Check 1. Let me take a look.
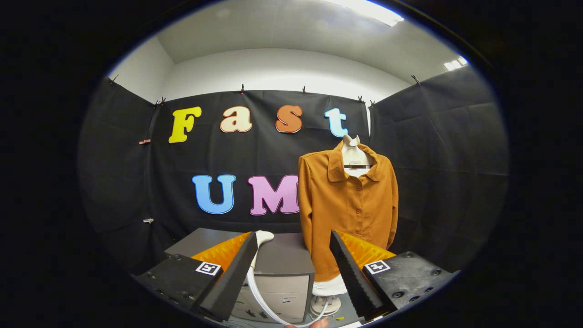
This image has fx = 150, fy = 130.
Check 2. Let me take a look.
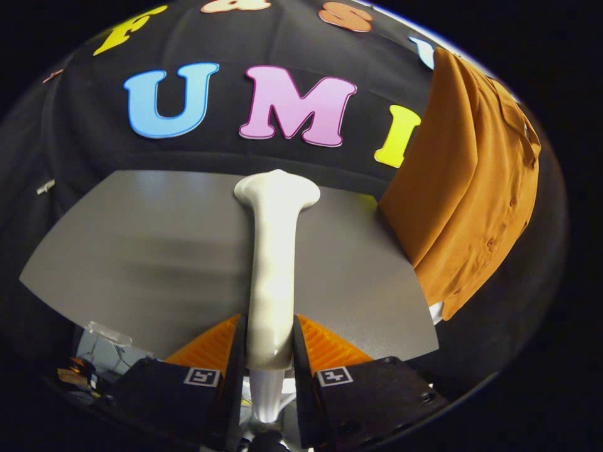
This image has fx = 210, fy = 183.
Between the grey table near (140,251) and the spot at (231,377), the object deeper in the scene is the grey table near (140,251).
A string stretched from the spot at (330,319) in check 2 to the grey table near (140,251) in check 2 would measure 8.1 in.
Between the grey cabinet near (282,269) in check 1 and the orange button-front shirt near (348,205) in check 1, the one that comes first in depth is the grey cabinet.
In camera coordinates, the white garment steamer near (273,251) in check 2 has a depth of 6.9 in.
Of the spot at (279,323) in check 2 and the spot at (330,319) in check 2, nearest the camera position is the spot at (279,323) in check 2.
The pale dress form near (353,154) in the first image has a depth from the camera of 21.5 in.
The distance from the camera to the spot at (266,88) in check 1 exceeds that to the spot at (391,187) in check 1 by 18.8 in.
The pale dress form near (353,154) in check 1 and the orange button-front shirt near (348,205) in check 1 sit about 8.7 in from each other.
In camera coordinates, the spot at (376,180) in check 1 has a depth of 20.4 in.
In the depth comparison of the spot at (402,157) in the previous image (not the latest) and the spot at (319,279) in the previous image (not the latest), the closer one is the spot at (319,279) in the previous image (not the latest).
